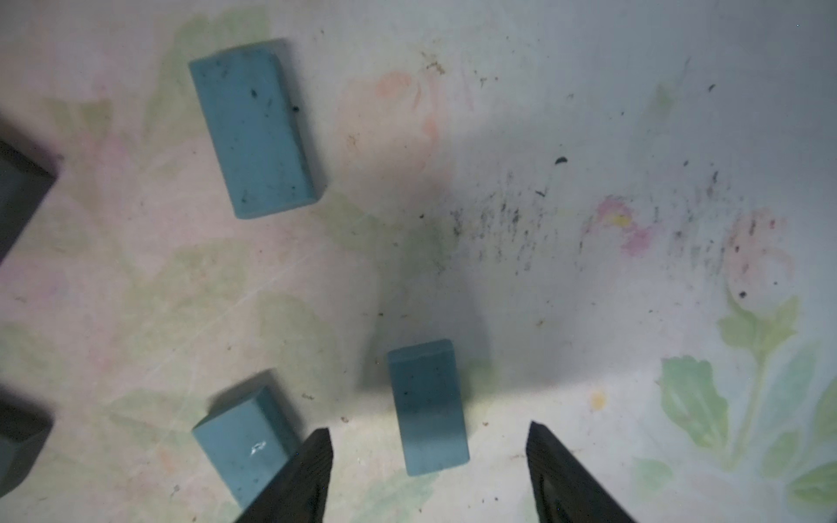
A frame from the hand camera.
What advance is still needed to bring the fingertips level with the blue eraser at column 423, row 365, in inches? About 0.7 inches
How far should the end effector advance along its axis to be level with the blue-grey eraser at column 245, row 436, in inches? About 0.2 inches
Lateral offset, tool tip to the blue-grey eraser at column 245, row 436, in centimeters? 6.3 centimeters left
